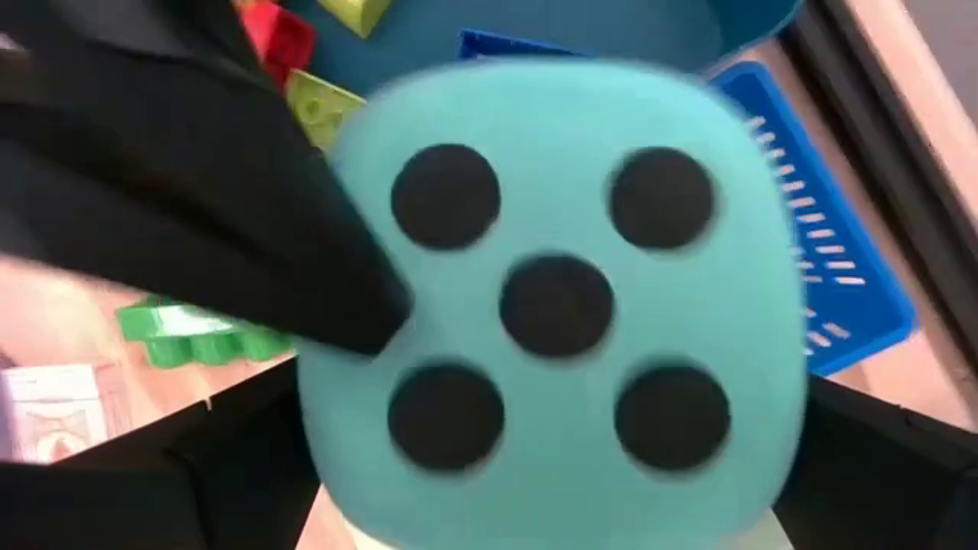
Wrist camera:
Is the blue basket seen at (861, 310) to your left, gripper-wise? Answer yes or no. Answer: No
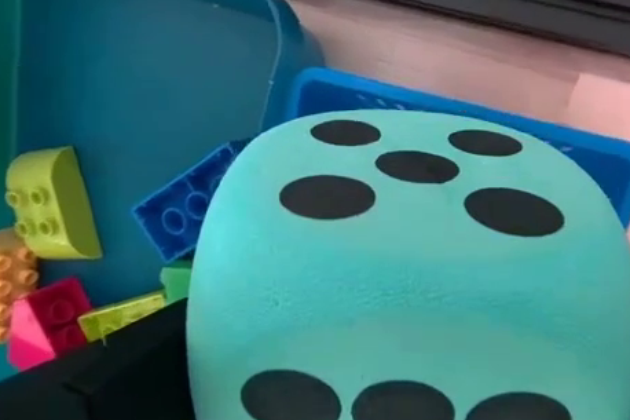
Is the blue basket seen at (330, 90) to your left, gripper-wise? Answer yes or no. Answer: Yes
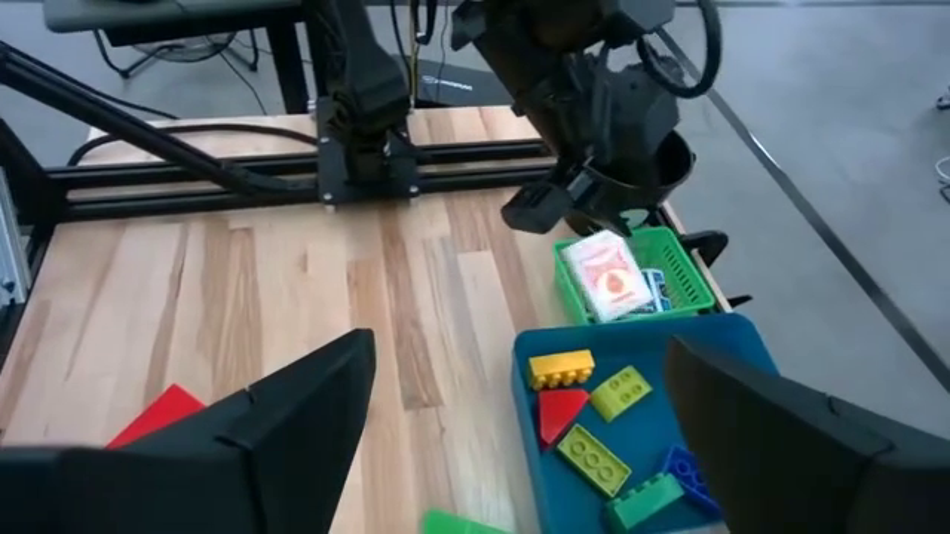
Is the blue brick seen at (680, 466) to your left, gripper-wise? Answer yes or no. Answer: No
